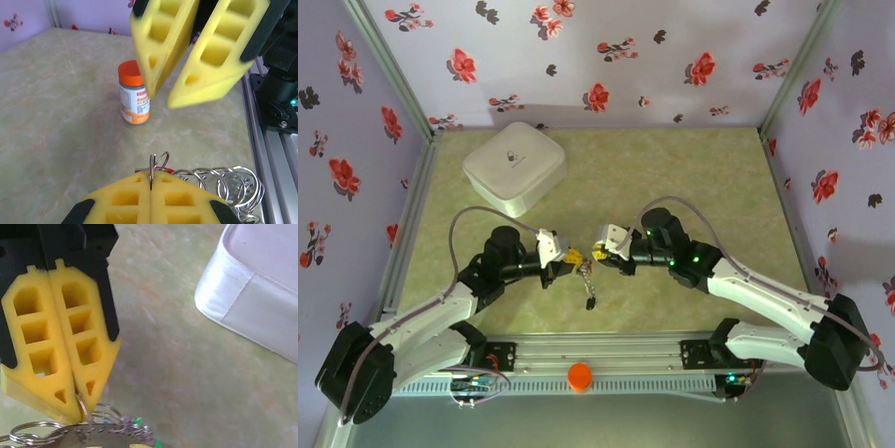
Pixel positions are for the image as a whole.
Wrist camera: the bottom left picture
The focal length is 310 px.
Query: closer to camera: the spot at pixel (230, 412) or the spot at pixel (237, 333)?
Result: the spot at pixel (230, 412)
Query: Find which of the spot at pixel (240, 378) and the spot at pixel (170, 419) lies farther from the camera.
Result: the spot at pixel (240, 378)
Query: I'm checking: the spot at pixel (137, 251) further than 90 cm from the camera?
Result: no
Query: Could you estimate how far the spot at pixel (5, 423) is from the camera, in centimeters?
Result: roughly 27.5 cm
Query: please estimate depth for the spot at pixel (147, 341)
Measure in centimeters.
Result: roughly 38.4 cm
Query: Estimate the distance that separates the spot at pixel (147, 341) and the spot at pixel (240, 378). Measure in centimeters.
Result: roughly 11.9 cm
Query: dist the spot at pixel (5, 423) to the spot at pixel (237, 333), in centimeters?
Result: roughly 30.7 cm
